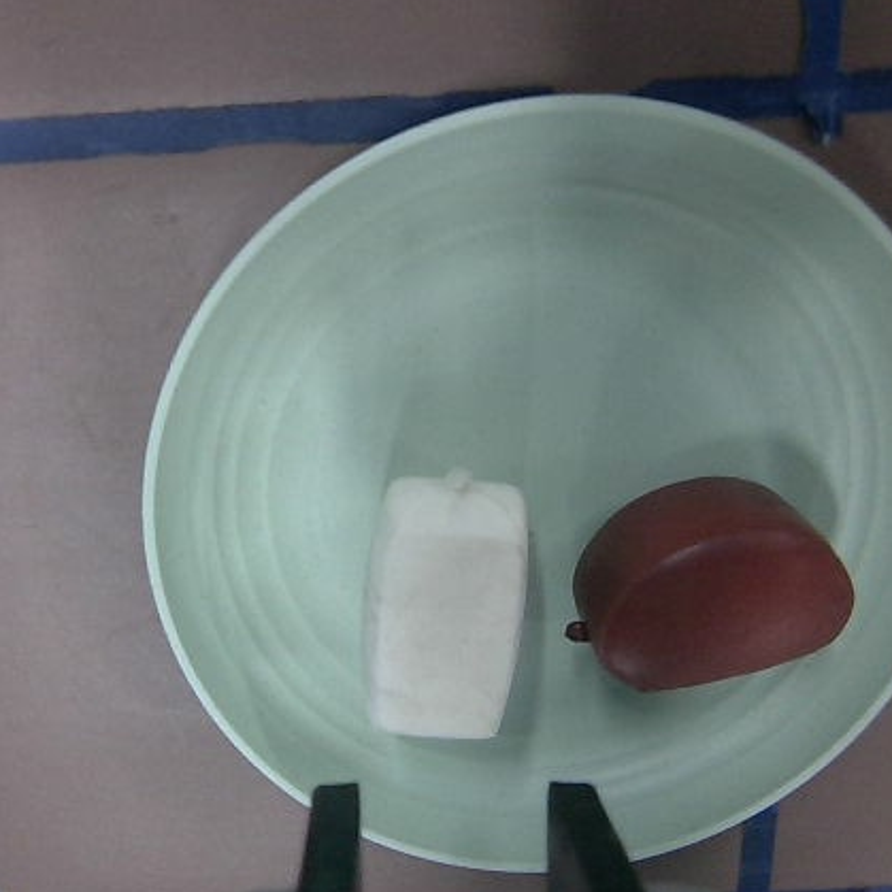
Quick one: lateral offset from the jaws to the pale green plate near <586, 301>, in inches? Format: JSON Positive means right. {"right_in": 1.5}
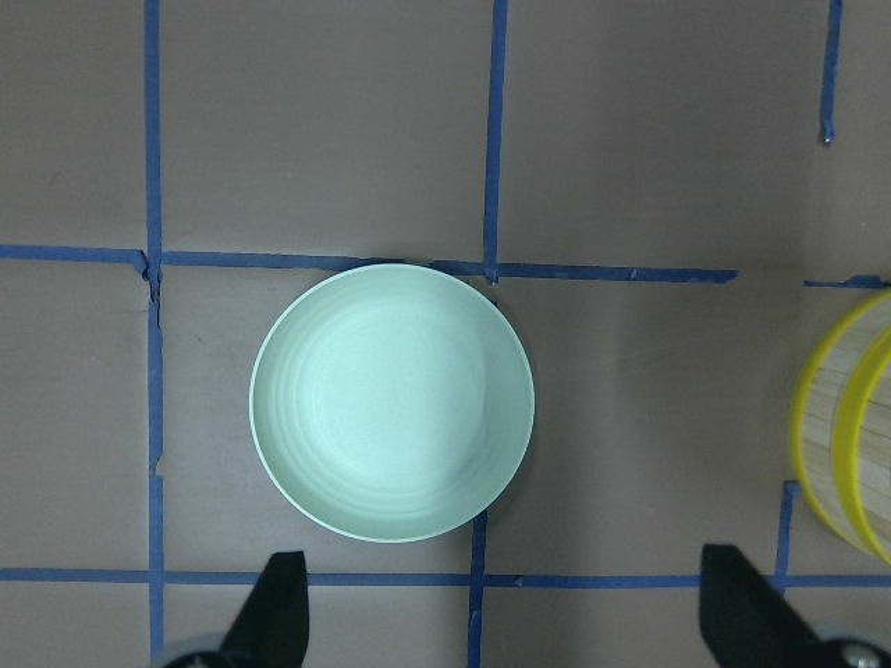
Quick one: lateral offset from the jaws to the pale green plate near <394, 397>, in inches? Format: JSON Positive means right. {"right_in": -2.2}
